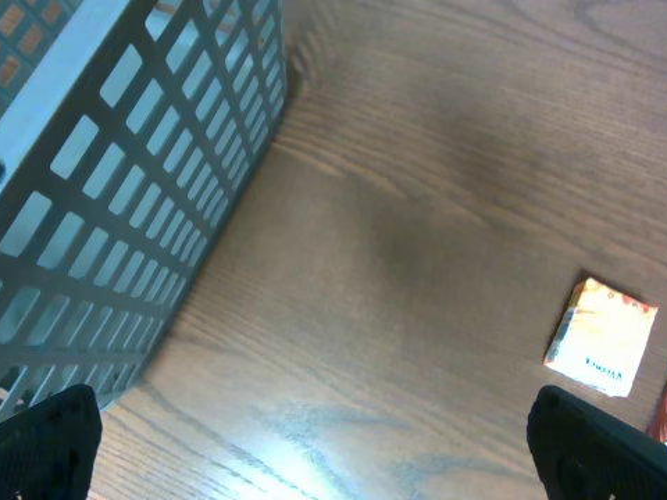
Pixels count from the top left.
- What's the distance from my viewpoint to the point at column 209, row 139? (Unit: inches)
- 11.1in.
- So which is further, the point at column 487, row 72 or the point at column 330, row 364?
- The point at column 487, row 72.
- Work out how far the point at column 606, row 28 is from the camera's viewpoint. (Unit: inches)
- 17.6in.
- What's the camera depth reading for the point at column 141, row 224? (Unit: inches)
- 9.7in.
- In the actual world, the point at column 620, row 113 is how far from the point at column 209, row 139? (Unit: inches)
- 14.6in.
